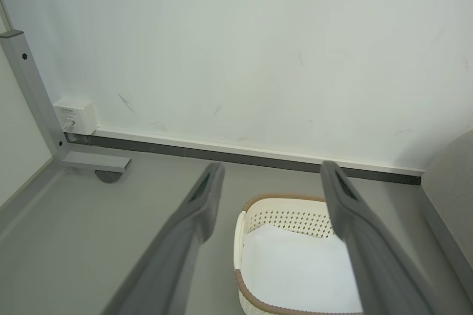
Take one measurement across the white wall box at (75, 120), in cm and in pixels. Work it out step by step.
True size ≈ 10.2 cm
Edges: (75, 98), (75, 133)
Apparent size = 133 - 98 = 35 px
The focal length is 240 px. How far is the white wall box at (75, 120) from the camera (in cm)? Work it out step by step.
Depth = focal length × true size / apparent size = 240 × 10.2 / 35 = 69.9 cm
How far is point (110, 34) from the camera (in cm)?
57.1
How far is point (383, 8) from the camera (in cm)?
53.3
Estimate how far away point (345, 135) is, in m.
0.744
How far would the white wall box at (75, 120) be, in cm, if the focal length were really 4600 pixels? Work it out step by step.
Depth = focal length × true size / apparent size = 4600 × 10.2 / 35 = 1340.6 cm
